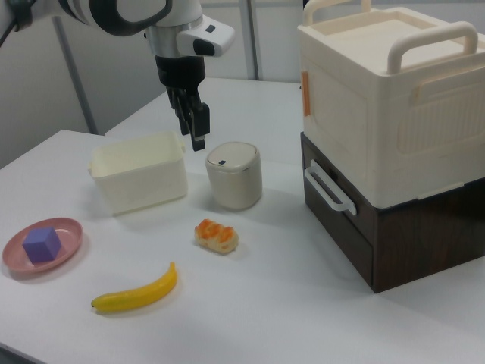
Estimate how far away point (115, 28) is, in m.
0.579
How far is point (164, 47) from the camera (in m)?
0.666
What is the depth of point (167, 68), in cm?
69.5
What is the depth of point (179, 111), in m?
0.803
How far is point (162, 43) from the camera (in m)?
0.663
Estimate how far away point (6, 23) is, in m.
0.586
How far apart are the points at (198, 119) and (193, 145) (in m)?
0.075
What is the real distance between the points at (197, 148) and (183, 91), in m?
0.104
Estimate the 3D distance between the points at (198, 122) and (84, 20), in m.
0.220
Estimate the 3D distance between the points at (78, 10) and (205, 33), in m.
0.172
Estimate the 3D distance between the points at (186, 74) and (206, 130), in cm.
9.7
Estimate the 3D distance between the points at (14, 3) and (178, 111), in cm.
30.1
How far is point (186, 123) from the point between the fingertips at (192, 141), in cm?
3.5
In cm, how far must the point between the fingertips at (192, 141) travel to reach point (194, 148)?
3.6
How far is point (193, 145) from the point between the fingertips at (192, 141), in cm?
3.8
